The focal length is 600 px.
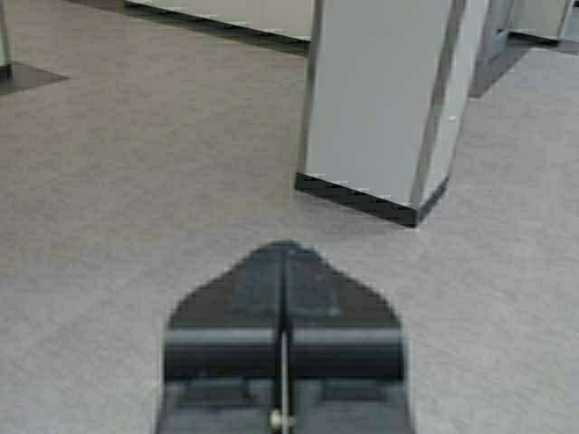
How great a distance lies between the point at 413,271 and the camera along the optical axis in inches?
88.99

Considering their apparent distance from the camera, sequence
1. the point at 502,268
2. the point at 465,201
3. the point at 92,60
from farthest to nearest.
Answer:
the point at 92,60 > the point at 465,201 > the point at 502,268

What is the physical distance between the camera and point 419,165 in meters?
2.443

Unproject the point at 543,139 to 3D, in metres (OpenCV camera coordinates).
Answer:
(1.598, -0.587, 3.788)

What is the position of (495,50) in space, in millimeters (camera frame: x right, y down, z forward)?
(1972, -1755, 5770)

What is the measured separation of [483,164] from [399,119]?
1.098 metres

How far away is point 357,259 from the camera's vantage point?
2.294 meters

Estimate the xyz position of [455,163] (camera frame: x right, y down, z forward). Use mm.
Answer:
(900, -378, 3267)

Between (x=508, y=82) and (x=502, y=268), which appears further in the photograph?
(x=508, y=82)

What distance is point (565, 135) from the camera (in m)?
3.934

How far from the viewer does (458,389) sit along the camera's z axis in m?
1.734

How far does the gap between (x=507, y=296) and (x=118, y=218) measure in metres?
1.507

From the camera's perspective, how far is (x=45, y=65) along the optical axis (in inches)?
159.66

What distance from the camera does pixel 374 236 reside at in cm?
246.4

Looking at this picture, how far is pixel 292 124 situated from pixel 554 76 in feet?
10.035

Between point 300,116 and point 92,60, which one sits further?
point 92,60

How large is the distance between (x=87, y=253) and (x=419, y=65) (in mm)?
1419

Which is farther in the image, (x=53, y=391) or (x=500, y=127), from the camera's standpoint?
(x=500, y=127)

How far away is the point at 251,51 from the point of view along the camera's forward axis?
4.997 meters

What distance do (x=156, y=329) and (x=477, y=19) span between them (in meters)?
1.754

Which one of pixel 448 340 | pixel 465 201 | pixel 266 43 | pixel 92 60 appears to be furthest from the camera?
pixel 266 43

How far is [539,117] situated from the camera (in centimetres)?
419.6

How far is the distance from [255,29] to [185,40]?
2.759 ft
